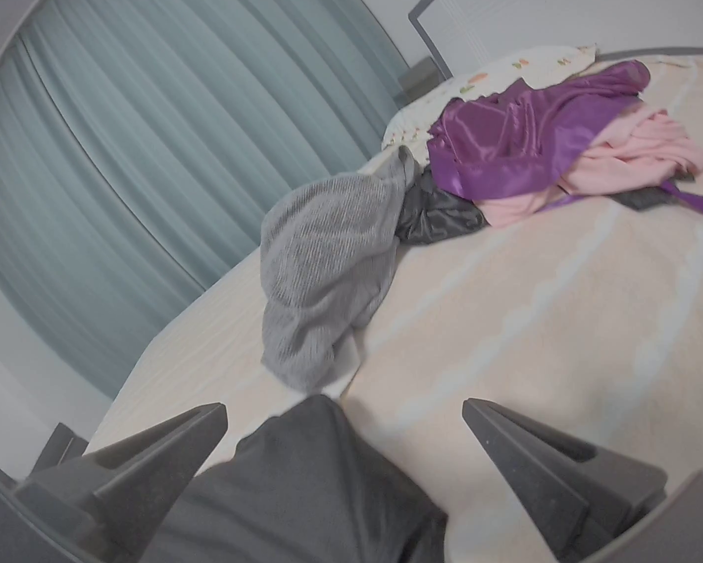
the spot at pixel (306, 228) z distance from camera: 9.8 inches.
Euclidean distance the spot at pixel (167, 304) to the spot at pixel (145, 132): 40.0 inches.
camera-nearest of the spot at pixel (176, 235) and the spot at pixel (475, 302): The spot at pixel (475, 302).
the spot at pixel (466, 304) camera distance: 7.3 inches.
